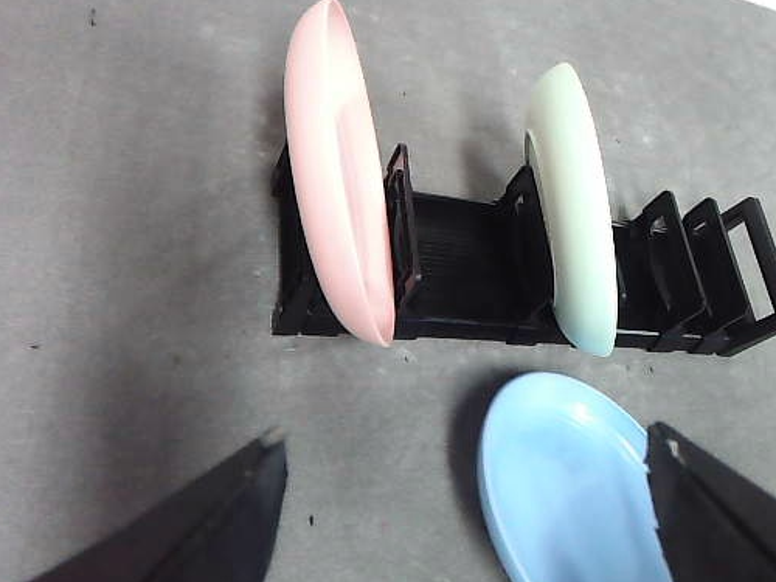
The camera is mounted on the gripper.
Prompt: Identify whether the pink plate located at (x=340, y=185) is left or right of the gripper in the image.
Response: left

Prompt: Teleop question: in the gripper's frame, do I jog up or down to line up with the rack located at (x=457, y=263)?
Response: down

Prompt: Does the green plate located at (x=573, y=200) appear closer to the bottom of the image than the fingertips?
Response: nope

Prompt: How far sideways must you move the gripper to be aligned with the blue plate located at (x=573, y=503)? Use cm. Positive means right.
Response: 7.2

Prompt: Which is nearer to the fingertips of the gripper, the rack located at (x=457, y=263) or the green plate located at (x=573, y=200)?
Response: green plate

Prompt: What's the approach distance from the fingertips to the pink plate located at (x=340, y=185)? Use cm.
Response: 21.3

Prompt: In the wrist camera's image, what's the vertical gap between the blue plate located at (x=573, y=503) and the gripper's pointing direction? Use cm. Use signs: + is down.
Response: 24.5

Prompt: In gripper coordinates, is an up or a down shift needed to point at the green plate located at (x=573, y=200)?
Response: down

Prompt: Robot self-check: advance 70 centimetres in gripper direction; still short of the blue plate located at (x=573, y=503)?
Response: nope

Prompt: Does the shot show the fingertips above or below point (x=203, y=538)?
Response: above

